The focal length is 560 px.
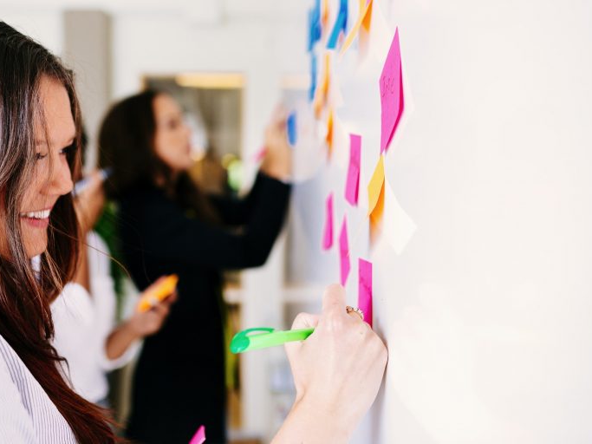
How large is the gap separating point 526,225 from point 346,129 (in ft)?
1.57

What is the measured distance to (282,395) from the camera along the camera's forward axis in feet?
5.31

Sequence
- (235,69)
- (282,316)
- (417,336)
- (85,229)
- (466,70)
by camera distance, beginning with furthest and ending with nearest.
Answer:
(235,69)
(282,316)
(85,229)
(417,336)
(466,70)

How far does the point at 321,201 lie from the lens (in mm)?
1024

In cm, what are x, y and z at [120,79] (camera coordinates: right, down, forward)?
(-81, -65, 256)

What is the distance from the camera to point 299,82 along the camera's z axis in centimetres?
133

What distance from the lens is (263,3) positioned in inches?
96.1

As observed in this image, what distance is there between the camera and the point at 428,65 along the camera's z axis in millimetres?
411

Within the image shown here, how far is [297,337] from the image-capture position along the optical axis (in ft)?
1.81

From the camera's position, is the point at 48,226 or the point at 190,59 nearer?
the point at 48,226

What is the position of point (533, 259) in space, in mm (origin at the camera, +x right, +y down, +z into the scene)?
(122, 19, 287)

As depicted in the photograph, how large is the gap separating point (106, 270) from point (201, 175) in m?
1.15

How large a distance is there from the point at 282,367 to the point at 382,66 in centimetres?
134

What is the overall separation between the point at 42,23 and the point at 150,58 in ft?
1.66

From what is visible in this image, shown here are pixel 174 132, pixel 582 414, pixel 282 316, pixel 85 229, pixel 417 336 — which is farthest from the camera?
pixel 282 316

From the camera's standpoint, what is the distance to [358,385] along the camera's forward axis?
1.70 feet

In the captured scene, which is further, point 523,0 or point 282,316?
point 282,316

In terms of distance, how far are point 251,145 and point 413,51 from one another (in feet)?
7.06

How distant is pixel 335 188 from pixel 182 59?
6.31 feet

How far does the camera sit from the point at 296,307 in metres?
1.58

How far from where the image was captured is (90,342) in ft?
4.55

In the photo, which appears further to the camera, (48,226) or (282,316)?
(282,316)

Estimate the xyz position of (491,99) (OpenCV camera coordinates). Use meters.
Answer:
(0.11, -0.07, 0.32)
